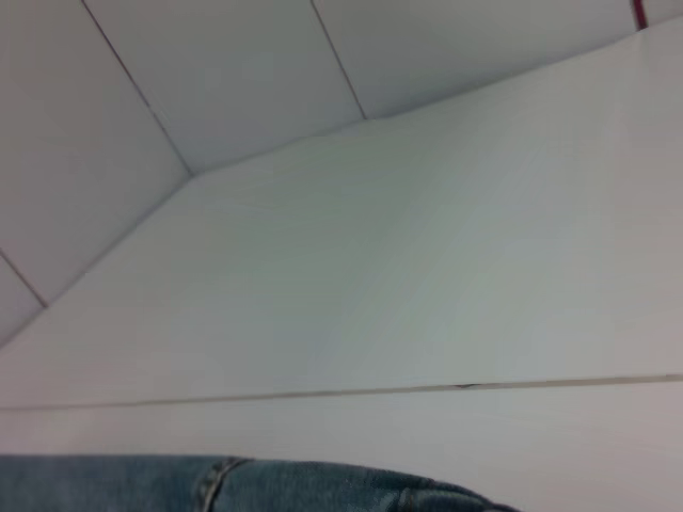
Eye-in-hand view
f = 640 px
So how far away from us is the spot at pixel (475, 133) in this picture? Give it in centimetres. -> 74.3
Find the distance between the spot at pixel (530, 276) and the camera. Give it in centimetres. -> 46.8
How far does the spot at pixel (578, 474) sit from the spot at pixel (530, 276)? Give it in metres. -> 0.178
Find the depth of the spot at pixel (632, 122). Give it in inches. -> 23.3
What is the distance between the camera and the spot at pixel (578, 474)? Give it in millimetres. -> 317
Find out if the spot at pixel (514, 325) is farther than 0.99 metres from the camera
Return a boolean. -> False
